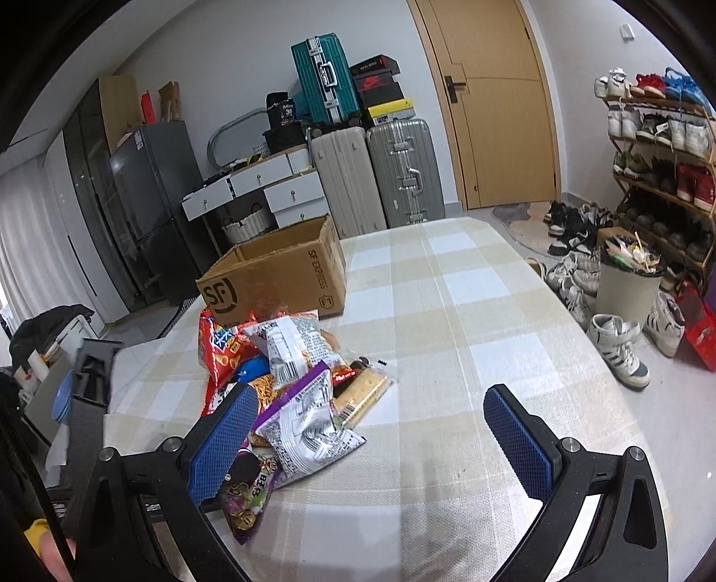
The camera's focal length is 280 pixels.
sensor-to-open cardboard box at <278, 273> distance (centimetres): 35.6
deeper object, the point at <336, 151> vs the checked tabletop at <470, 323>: point at <336, 151>
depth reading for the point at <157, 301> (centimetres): 217.7
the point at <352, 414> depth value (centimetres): 24.2
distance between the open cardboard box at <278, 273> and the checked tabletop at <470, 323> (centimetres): 25.7
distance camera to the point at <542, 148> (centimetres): 176.8
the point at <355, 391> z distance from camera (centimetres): 25.9
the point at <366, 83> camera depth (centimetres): 127.8
